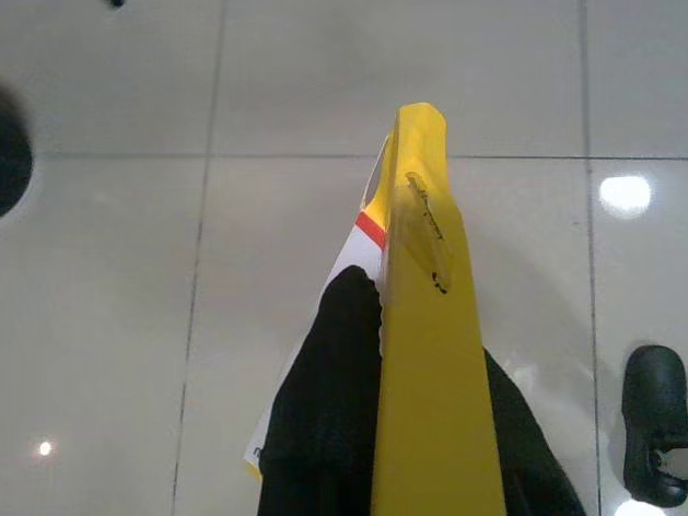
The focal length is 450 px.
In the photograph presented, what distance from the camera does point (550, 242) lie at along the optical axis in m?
0.562

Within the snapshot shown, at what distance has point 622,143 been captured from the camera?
573mm

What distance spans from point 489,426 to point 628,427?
1.910 feet

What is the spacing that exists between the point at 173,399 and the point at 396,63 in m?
0.560

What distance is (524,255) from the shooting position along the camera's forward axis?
562 mm

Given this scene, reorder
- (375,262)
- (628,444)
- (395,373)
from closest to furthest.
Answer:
(395,373) → (375,262) → (628,444)

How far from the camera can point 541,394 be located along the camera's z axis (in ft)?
1.767

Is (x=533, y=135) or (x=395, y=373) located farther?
(x=533, y=135)

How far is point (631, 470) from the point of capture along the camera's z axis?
20.05 inches

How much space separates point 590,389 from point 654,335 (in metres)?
0.103

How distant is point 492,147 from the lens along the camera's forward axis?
588 mm

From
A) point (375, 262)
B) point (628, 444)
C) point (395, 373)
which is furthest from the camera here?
point (628, 444)

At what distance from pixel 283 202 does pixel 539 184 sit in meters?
0.338

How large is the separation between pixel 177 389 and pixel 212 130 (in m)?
0.370

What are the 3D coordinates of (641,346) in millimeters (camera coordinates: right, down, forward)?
(361, 107, 537)

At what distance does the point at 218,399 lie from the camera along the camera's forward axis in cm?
60.0

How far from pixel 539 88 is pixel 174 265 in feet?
1.828

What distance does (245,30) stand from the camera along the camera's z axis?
66.5 centimetres

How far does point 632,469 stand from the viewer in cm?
50.8

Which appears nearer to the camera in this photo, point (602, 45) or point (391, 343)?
point (391, 343)

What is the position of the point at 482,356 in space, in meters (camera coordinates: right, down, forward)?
(0.021, 0.015, 0.068)

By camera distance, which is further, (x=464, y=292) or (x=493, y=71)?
(x=493, y=71)

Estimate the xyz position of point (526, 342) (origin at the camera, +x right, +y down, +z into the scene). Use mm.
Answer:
(226, 105, 549)
